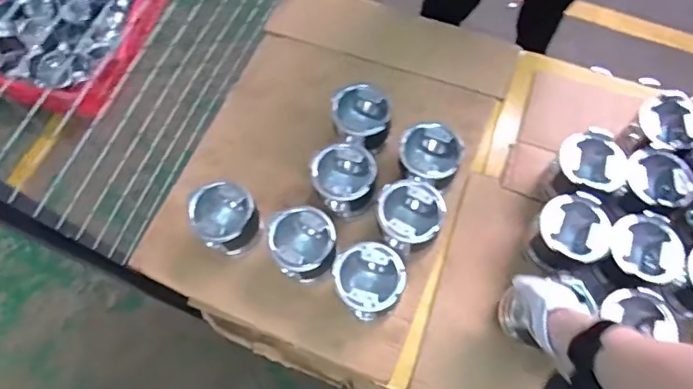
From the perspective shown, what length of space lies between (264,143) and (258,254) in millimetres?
212

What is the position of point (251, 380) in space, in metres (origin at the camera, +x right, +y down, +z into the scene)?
(-0.233, 0.458, 1.258)

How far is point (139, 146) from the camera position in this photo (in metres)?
0.783

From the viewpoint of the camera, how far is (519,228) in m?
0.818

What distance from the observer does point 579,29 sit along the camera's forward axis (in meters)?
1.708

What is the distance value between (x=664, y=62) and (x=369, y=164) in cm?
128.5

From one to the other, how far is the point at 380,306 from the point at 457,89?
17.76 inches

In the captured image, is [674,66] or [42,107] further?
[674,66]

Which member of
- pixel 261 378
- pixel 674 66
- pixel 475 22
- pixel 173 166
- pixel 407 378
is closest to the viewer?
pixel 407 378

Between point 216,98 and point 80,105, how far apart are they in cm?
32.8

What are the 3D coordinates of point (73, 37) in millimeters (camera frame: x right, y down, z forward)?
(-323, -185, 604)

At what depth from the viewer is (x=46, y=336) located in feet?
4.395

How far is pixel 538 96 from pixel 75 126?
0.754 metres

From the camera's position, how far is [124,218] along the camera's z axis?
817 mm

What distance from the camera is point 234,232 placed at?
2.521ft

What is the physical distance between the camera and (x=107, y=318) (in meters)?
1.345

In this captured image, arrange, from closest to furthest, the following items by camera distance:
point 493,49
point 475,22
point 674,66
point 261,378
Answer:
point 493,49, point 261,378, point 674,66, point 475,22

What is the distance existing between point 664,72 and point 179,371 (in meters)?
1.659

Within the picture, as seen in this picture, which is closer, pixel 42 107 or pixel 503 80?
pixel 42 107

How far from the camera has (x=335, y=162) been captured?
84.2 cm

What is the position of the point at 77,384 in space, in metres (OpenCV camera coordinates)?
(-0.682, 0.482, 1.296)

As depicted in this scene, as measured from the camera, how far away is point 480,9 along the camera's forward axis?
76.71 inches

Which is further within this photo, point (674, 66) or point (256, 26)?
point (674, 66)
